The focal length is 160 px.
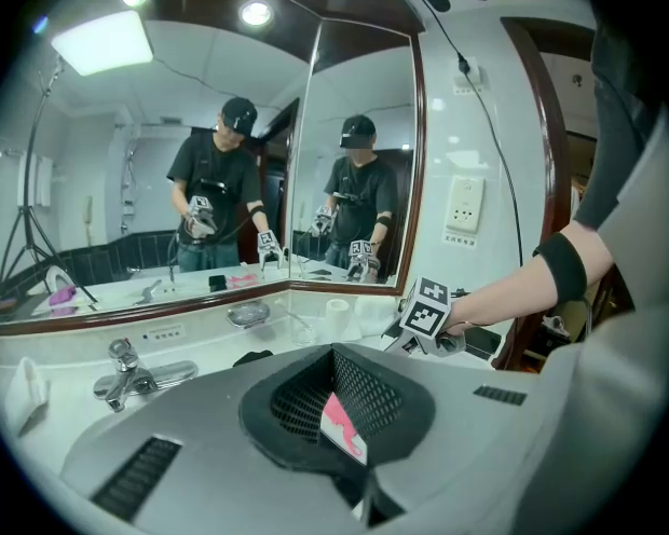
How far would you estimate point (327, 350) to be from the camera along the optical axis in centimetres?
10.2

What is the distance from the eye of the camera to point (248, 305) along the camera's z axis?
1.328 feet

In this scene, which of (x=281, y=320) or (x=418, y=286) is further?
(x=281, y=320)

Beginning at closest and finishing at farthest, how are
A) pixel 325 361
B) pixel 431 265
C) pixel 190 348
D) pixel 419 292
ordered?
1. pixel 325 361
2. pixel 419 292
3. pixel 190 348
4. pixel 431 265

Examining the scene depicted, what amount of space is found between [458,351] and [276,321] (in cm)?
48.5

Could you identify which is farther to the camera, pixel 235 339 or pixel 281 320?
pixel 281 320

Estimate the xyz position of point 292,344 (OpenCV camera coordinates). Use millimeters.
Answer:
(-112, 211, 414)

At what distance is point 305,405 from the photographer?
73 mm

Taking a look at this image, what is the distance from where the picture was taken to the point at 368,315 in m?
0.497

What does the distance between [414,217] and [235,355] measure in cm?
63.3

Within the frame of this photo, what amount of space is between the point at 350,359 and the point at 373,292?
45.4cm

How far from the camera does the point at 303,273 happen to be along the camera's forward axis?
50.5 cm

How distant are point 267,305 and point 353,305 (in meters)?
0.266

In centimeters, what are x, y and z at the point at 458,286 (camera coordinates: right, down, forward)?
(36.0, 5.7, 41.0)

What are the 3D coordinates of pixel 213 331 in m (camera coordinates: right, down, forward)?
(-0.322, 0.175, 0.358)

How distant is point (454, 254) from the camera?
16.02 inches

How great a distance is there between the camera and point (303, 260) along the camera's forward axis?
0.501 m

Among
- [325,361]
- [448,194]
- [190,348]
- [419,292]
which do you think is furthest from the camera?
[448,194]

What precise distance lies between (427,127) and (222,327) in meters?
0.850

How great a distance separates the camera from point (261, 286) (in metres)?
0.432

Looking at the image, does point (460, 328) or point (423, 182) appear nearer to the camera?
point (460, 328)

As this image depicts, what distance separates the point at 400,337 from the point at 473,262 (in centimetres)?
30.7

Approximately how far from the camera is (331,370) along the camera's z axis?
0.101m
